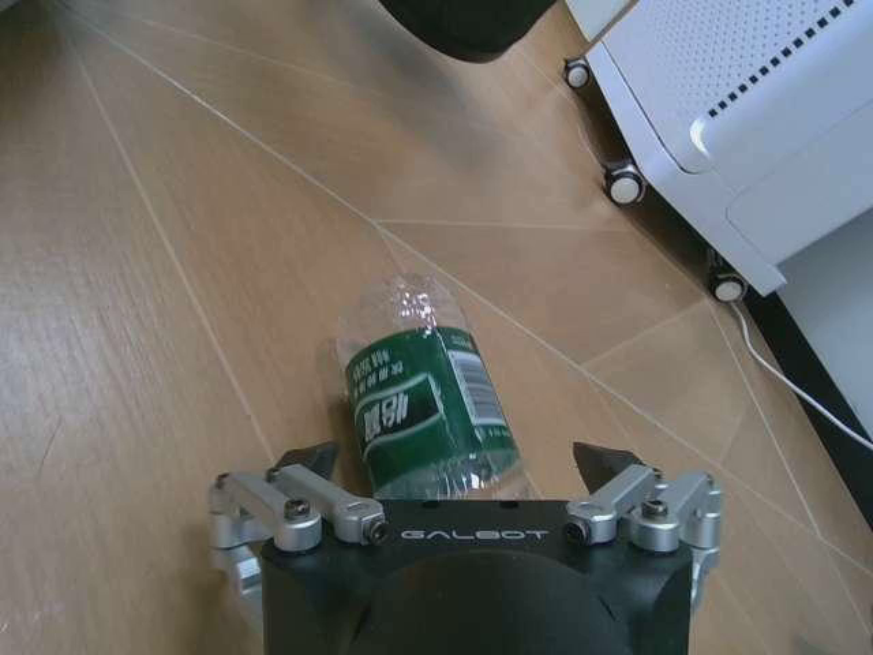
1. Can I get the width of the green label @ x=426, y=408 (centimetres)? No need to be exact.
It's about 6 centimetres across.
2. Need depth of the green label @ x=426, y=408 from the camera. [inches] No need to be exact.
The green label @ x=426, y=408 sits about 8 inches away.
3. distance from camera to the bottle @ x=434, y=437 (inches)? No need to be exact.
About 8 inches from the camera.
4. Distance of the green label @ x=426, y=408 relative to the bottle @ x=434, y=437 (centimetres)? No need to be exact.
Approximately 1 centimetre.
